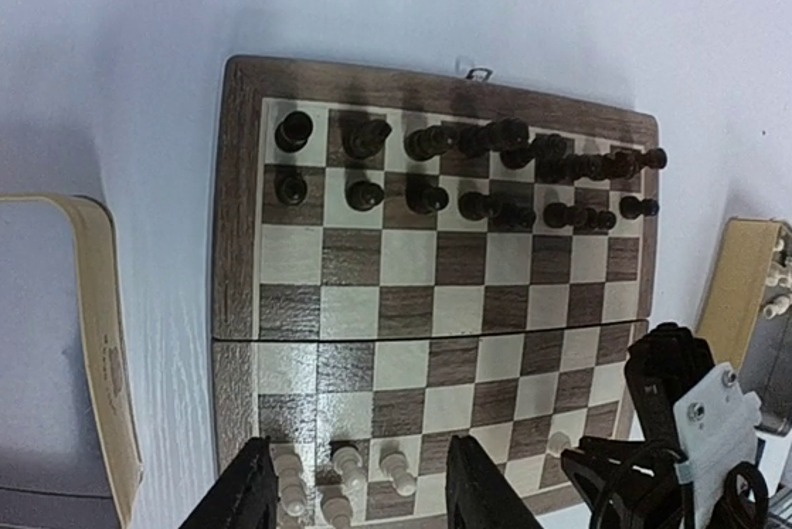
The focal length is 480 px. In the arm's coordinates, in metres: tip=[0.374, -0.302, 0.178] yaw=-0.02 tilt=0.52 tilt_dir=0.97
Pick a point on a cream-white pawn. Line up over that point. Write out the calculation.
Cream-white pawn: pixel (396, 467)
Where the gripper would land: (276, 312)
Offset right in the picture ~ 0.063 m
Offset up in the picture ~ -0.095 m
Picture right, in the arm's axes = (cos(yaw), sin(yaw)) = (cos(-0.02), sin(-0.02)) = (1.000, -0.020)
Picture up, in the arm's axes = (-sin(yaw), cos(yaw)) = (0.020, 1.000)
Move = offset right * picture right + offset up * picture up = 0.063 * (1.000, -0.020) + (-0.095) * (0.020, 1.000) = (0.061, -0.096) m
Goal = tip + move = (0.374, -0.302) + (0.061, -0.096) = (0.435, -0.398) m
Length of the move = sqrt(0.061**2 + (-0.096)**2) = 0.114 m
Lined up before the move (within 0.02 m)? 0.114 >= 0.02, so no
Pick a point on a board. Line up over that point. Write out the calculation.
Board: pixel (388, 326)
Where the gripper would land: (276, 312)
Offset right in the picture ~ 0.058 m
Offset up in the picture ~ -0.010 m
Picture right, in the arm's axes = (cos(yaw), sin(yaw)) = (cos(-0.02), sin(-0.02)) = (1.000, -0.020)
Picture up, in the arm's axes = (-sin(yaw), cos(yaw)) = (0.020, 1.000)
Move = offset right * picture right + offset up * picture up = 0.058 * (1.000, -0.020) + (-0.010) * (0.020, 1.000) = (0.058, -0.011) m
Goal = tip + move = (0.374, -0.302) + (0.058, -0.011) = (0.432, -0.313) m
Length of the move = sqrt(0.058**2 + (-0.011)**2) = 0.059 m
Lined up before the move (within 0.02 m)? 0.059 >= 0.02, so no
